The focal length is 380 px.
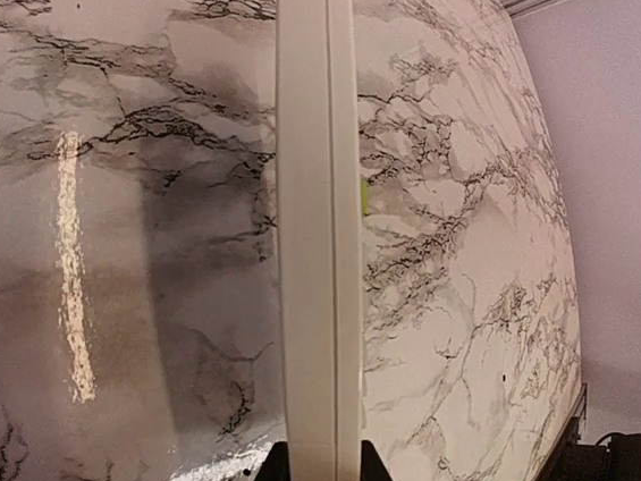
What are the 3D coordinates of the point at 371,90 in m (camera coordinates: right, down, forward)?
(0.029, -0.086, 0.207)

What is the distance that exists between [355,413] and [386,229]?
134 millimetres

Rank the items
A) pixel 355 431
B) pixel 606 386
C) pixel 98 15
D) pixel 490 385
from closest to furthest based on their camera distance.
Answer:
pixel 355 431 < pixel 98 15 < pixel 490 385 < pixel 606 386

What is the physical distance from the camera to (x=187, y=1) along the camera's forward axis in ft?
0.438

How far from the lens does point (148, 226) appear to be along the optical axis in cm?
11.3

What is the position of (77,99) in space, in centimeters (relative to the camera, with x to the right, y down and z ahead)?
(-7.8, -4.6, 10.1)

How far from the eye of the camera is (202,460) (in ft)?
0.357

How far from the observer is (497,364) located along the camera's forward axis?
26.7 cm

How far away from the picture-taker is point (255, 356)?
13.1 centimetres

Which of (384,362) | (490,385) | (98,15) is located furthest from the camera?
(490,385)

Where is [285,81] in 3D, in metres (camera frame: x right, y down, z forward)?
(-0.006, -0.029, 0.066)

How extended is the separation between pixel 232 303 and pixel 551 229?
464 mm

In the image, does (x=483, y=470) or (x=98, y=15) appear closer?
(x=98, y=15)

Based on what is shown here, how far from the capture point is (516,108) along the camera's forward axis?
0.428 metres

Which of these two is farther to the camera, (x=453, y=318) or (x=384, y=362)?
(x=453, y=318)

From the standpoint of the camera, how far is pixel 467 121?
0.971 ft

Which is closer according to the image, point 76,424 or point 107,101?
point 76,424

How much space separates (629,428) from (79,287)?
788mm

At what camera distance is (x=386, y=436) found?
0.556ft

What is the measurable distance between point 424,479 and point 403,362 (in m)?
0.077

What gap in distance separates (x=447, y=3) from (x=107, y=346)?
1.385 feet

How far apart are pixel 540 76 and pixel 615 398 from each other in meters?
0.597

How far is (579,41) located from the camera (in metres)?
0.529
